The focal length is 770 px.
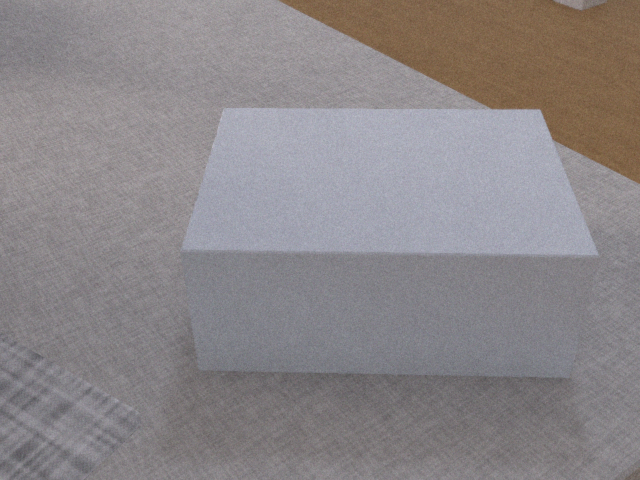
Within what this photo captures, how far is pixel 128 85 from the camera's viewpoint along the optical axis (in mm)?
645

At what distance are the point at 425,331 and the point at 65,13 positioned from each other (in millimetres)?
589

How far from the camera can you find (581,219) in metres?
0.351

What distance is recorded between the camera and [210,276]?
1.133 feet

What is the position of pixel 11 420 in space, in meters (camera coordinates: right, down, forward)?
(-0.144, 0.084, 0.359)

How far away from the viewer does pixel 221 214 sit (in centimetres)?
35.9

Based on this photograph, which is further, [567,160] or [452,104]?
[452,104]

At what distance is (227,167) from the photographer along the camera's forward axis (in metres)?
0.392

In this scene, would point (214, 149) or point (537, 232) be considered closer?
point (537, 232)

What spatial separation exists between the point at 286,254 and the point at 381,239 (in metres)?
0.043

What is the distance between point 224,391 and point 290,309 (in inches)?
2.17

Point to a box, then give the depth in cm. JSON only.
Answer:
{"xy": [387, 245], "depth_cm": 33.8}

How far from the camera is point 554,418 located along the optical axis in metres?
0.356

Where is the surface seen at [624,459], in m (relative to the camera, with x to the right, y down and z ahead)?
(0.133, 0.096, 0.337)

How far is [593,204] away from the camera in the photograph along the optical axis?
0.494 m

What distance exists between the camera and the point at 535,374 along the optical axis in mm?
374

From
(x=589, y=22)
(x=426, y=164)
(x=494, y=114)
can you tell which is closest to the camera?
(x=426, y=164)

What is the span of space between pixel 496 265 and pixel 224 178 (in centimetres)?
14.0
